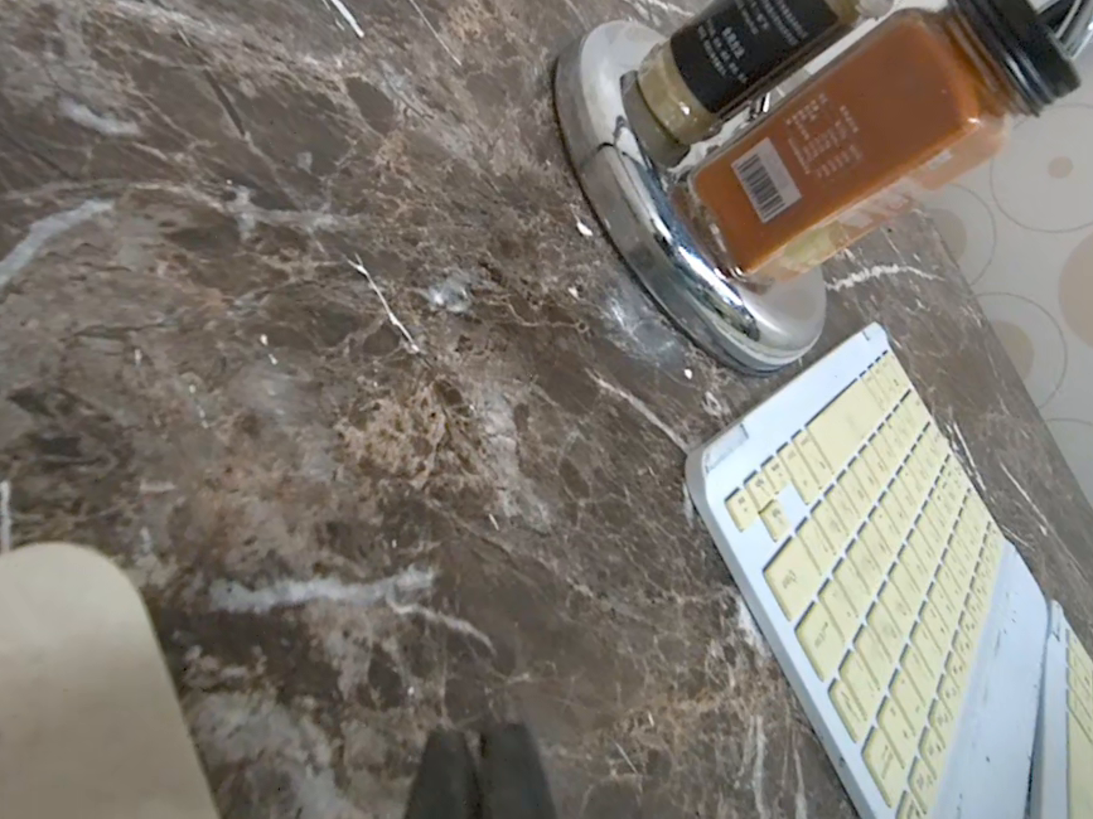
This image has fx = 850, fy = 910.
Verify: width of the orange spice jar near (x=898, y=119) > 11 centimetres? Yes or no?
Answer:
No.
